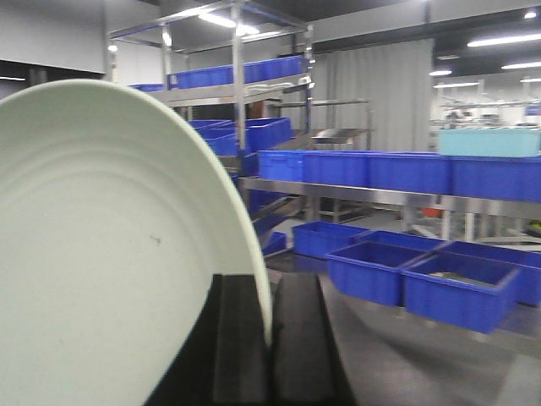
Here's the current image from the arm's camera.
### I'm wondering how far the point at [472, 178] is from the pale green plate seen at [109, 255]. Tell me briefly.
The distance is about 170.2 centimetres.

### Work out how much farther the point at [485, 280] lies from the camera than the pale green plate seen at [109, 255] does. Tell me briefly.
Estimated 174.1 centimetres.

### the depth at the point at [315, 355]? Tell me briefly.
8.5 centimetres or so.

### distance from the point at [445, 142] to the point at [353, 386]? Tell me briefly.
Around 191.8 centimetres.

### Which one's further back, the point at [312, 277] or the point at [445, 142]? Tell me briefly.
It would be the point at [445, 142].

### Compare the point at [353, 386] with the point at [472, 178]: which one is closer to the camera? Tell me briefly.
the point at [353, 386]

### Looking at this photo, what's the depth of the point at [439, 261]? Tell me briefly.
It's roughly 200.0 centimetres from the lens.

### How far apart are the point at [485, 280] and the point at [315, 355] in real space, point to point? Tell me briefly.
209.6 centimetres

